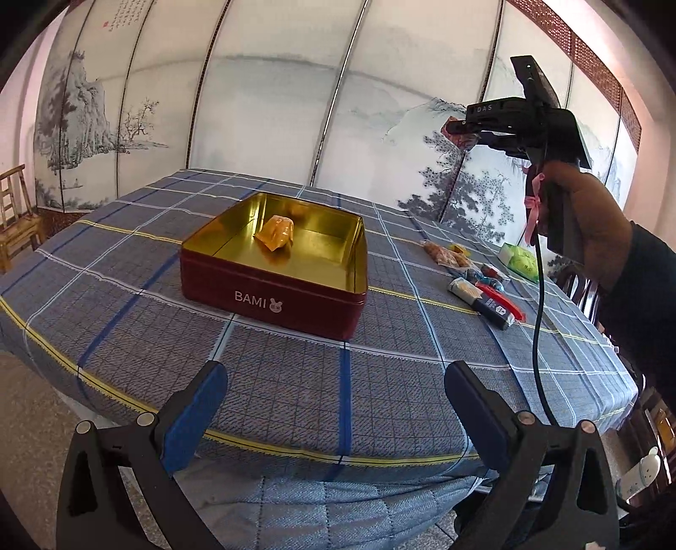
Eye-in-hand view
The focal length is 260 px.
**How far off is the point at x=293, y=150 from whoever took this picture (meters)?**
That's 0.802 meters.

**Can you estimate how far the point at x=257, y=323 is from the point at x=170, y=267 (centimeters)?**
It comes to 13.3 centimeters.

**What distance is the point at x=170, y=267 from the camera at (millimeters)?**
Around 251 millimeters.

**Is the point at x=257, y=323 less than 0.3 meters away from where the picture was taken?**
yes

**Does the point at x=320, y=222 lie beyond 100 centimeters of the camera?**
no

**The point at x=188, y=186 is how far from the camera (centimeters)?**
51.2 centimeters.

